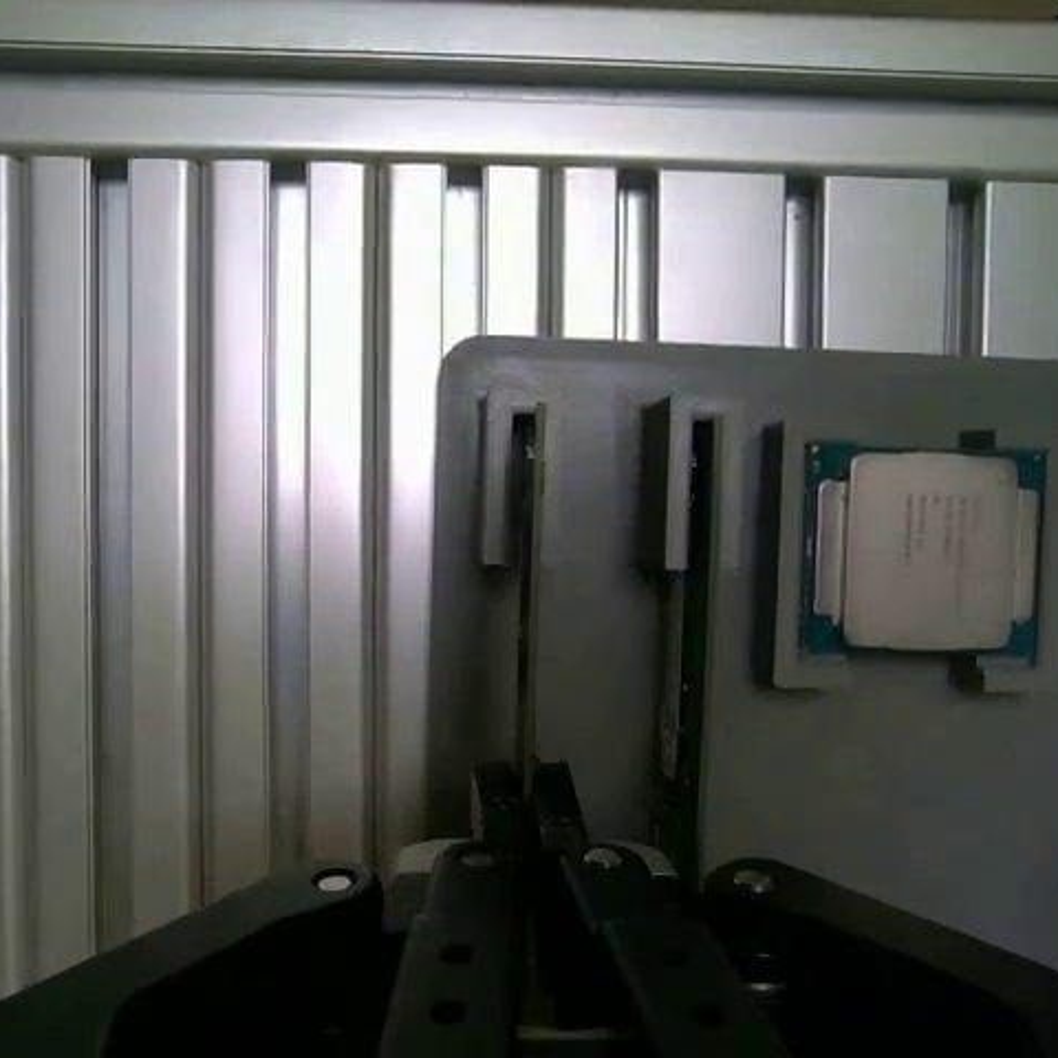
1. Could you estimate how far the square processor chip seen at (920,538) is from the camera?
18.4 cm
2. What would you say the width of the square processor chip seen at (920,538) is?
5.2 cm
